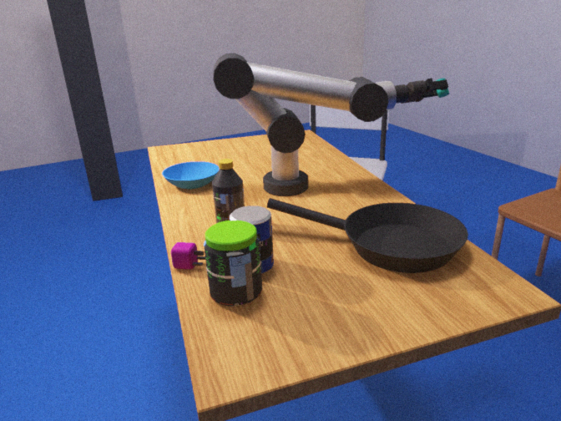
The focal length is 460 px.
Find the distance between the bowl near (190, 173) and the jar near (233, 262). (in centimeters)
approximately 64.0 centimetres

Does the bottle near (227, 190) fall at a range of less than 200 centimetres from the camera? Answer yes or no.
yes

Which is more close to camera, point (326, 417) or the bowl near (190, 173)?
the bowl near (190, 173)

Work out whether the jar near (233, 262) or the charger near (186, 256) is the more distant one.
the charger

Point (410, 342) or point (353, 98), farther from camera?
point (353, 98)

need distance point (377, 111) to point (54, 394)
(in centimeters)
approximately 147.8 centimetres

